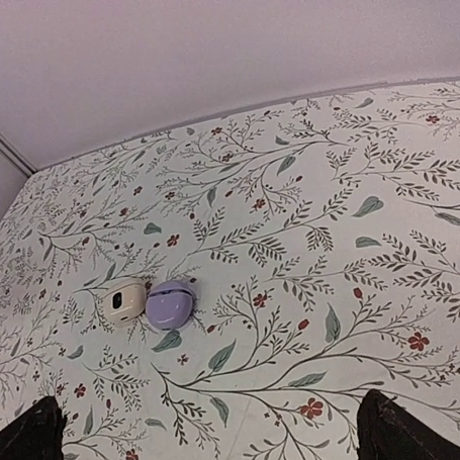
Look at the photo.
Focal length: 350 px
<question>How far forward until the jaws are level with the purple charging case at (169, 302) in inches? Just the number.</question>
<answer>7.8</answer>
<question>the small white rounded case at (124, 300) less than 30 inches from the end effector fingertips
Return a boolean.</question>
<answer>true</answer>
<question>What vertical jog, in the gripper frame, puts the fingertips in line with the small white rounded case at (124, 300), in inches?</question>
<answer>4.5 down</answer>
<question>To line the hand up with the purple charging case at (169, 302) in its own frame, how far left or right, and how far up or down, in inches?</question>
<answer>1.3 to the left and 3.9 down</answer>
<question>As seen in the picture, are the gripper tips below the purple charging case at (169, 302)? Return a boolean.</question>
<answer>true</answer>
